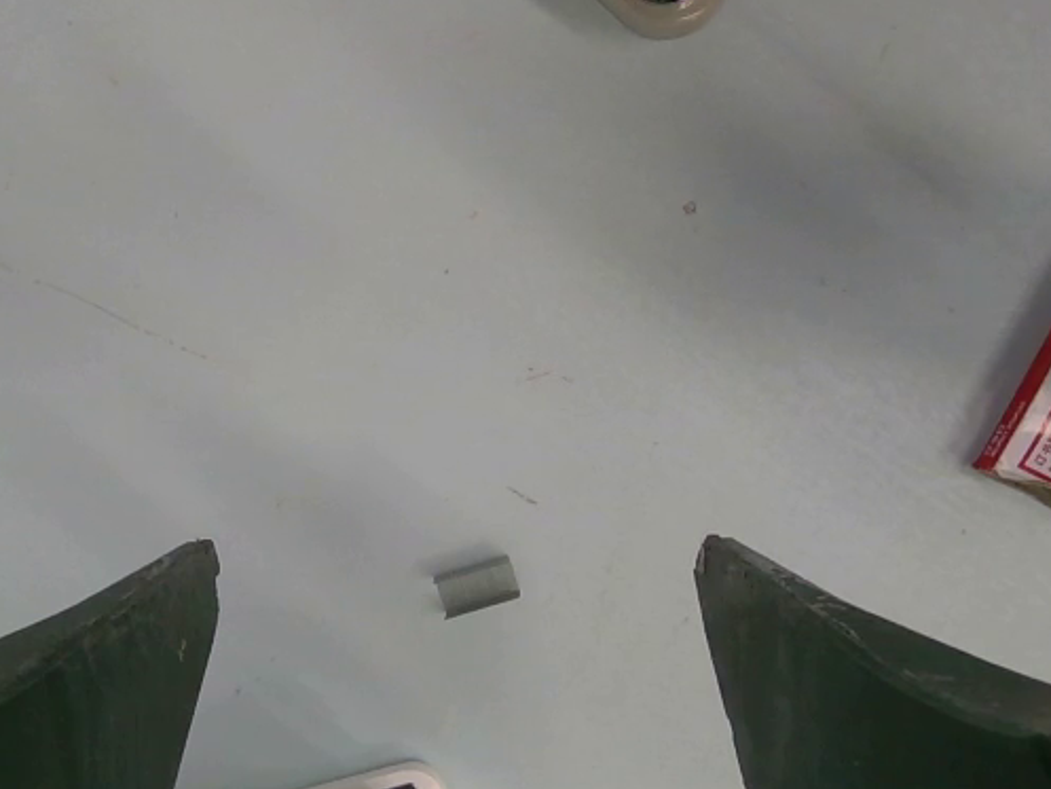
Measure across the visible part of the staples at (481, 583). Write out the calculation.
Real size ≈ 2.6 cm
Endpoints: (440, 596), (515, 573)
Apparent size = √((515 - 440)² + (596 - 573)²) = 78 px
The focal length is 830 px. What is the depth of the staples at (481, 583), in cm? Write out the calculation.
Depth = focal length × real size / apparent size = 830 × 2.6 / 78 = 27.7 cm
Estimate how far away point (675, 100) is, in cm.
25.3
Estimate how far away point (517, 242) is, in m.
0.260
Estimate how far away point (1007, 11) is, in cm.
24.4
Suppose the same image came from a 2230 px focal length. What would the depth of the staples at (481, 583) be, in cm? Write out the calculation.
Depth = focal length × real size / apparent size = 2230 × 2.6 / 78 = 74.3 cm
